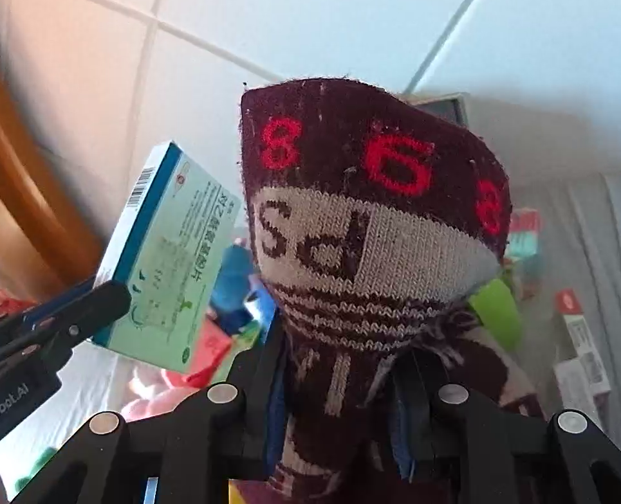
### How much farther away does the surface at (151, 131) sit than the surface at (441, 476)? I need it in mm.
The surface at (151, 131) is 635 mm farther back.

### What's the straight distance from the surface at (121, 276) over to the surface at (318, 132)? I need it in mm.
Roughly 165 mm in a straight line.

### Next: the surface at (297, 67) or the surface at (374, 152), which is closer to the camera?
The surface at (374, 152) is in front.

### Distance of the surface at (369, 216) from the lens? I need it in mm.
I'd estimate 66 mm.

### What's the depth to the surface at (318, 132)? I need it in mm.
About 66 mm from the camera.

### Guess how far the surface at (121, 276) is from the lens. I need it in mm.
192 mm or so.

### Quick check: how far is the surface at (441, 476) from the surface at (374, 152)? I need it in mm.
I'd say 63 mm.

